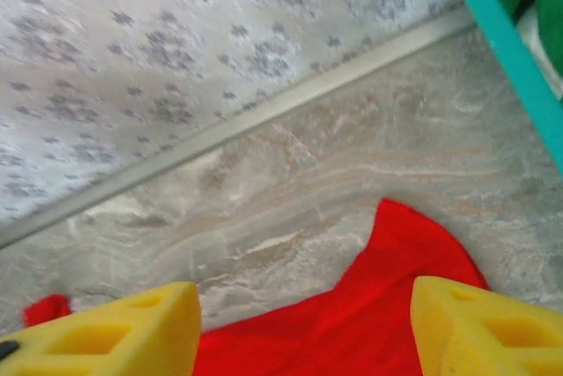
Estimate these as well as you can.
Robot self-check: advance 10 cm in gripper direction; still short of the red cloth seen at x=52, y=305? Yes or no?
Answer: Yes.
Where does the red cloth seen at x=52, y=305 sit laterally compared with the fingertips? In centimeters, please. Digits only. Positive means right.
Answer: -26.5
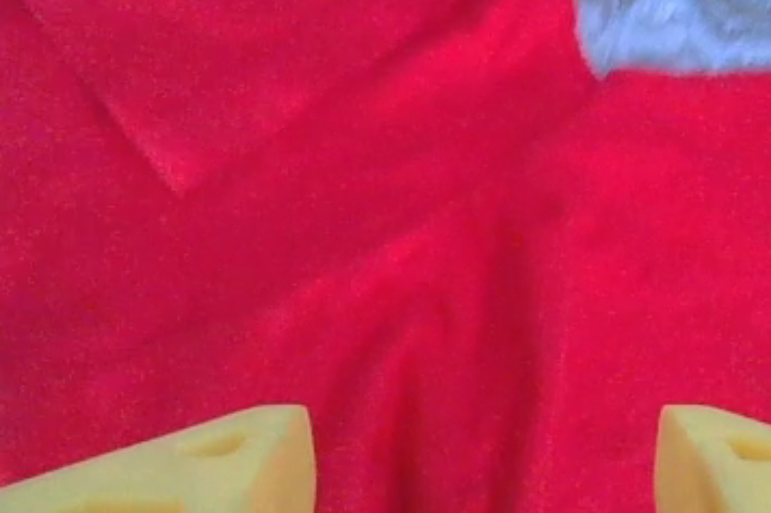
Robot self-check: advance 6.6 cm in gripper direction; still short of the red cloth seen at x=304, y=154? Yes or no?
Answer: Yes.
Where does the red cloth seen at x=304, y=154 sit laterally compared with the fingertips? In centimeters, please. Digits only. Positive means right.
Answer: -5.3
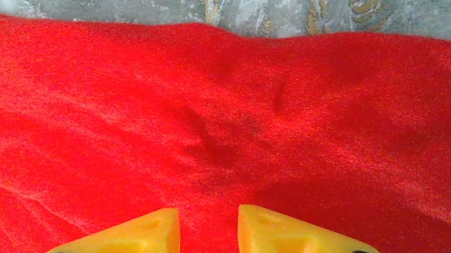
Robot self-check: advance 2 cm in gripper direction; still short of the red cloth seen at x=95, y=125? Yes or no?
Answer: Yes.
Where does the red cloth sit laterally compared with the fingertips? In centimeters, please. Digits only. Use signs: + is right.
Answer: -4.3
